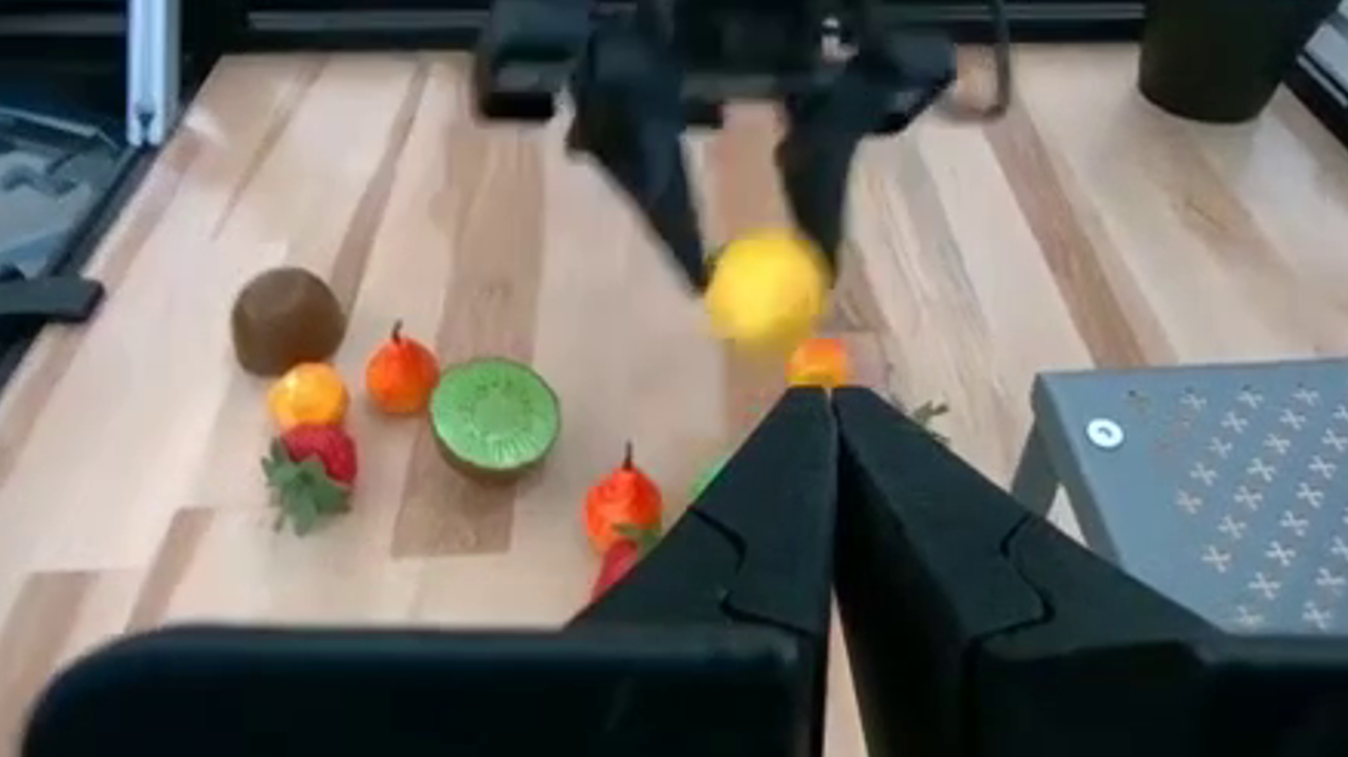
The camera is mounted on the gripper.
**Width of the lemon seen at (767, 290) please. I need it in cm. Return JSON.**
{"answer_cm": 3.9}

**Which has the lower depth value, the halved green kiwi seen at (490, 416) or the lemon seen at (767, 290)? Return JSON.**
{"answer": "lemon"}

